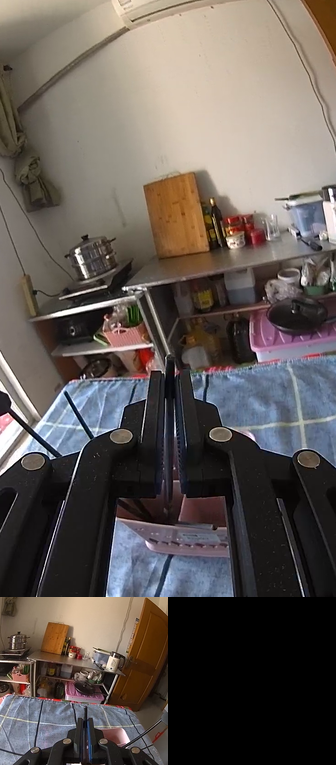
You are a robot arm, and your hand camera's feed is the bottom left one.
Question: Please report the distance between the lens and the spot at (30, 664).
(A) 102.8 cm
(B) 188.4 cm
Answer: (A) 102.8 cm

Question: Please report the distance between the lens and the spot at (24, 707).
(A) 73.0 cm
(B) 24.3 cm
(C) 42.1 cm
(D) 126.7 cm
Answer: (C) 42.1 cm

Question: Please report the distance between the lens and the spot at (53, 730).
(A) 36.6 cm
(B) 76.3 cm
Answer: (A) 36.6 cm

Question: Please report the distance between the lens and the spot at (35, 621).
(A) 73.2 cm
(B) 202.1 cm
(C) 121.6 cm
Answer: (C) 121.6 cm

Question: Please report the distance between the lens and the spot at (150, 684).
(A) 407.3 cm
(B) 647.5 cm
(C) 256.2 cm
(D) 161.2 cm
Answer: (D) 161.2 cm

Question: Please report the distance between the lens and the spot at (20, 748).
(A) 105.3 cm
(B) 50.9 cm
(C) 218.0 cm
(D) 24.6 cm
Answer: (D) 24.6 cm

